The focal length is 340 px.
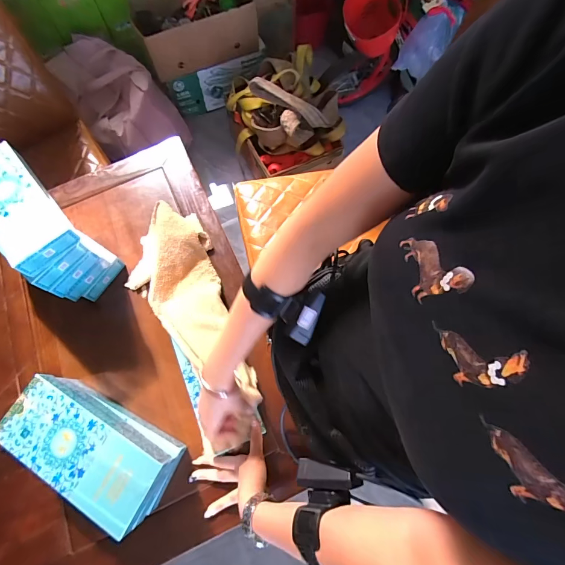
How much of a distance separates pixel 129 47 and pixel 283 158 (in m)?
0.98

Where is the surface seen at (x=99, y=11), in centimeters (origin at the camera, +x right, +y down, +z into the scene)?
(-81.2, -120.0, 133.7)

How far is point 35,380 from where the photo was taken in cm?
48.4

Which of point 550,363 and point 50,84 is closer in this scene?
point 550,363

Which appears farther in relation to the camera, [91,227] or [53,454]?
[91,227]

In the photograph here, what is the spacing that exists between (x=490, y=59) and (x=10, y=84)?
1297mm

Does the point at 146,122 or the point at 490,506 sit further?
the point at 146,122

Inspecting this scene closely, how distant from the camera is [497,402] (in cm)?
19.0

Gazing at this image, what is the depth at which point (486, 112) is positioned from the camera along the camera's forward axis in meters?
0.18

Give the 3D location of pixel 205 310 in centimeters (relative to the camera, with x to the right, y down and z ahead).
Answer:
(-13.7, 4.6, 58.0)

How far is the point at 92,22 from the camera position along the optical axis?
134.2 centimetres

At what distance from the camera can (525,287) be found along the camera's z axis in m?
0.18

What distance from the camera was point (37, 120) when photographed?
1.04m

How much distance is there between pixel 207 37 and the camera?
1353 mm

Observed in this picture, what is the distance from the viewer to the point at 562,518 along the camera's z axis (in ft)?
0.56

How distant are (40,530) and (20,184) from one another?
54.1 cm

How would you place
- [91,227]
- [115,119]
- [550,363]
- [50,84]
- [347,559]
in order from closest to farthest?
[550,363] → [347,559] → [91,227] → [50,84] → [115,119]

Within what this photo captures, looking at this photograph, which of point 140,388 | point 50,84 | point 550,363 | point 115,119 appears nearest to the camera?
point 550,363

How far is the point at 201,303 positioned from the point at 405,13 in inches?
47.18

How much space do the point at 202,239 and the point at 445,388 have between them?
53.6 centimetres

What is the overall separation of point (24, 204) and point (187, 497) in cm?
52.7

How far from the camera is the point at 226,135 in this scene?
5.446 feet

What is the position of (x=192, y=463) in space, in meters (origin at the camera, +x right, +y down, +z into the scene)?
(-0.149, 0.286, 0.553)
